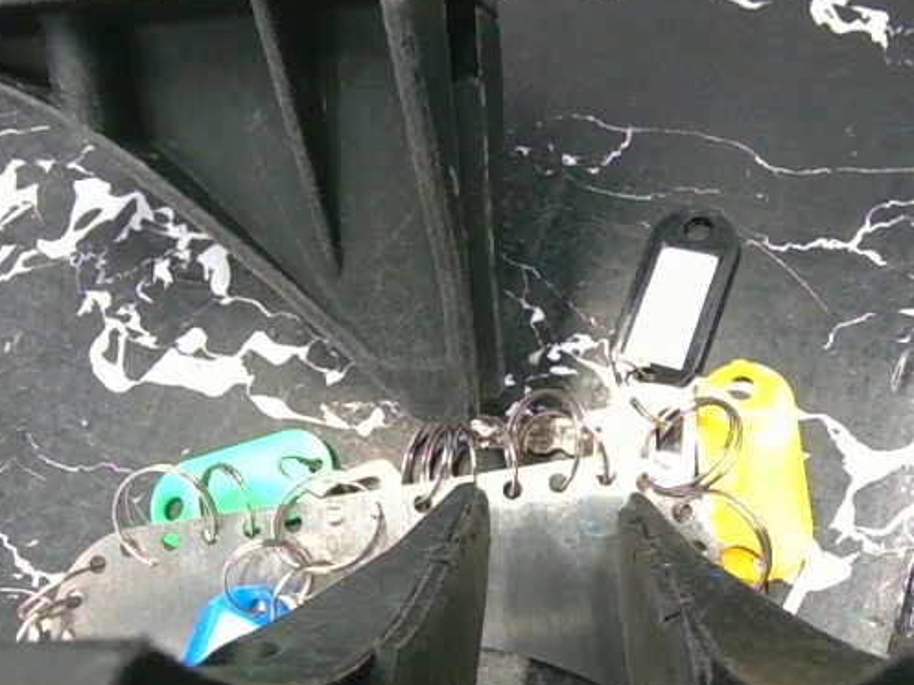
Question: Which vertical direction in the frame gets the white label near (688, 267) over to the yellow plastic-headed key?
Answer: Down

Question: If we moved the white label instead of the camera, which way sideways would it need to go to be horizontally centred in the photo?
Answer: Left

